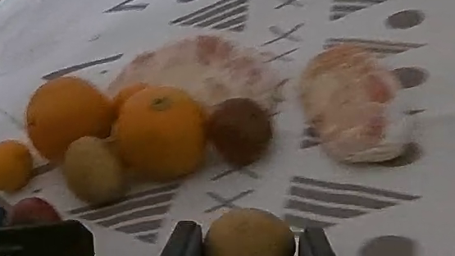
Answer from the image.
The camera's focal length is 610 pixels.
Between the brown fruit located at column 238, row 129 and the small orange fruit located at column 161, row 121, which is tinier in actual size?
The brown fruit
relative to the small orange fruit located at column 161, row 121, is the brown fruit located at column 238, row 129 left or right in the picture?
Right
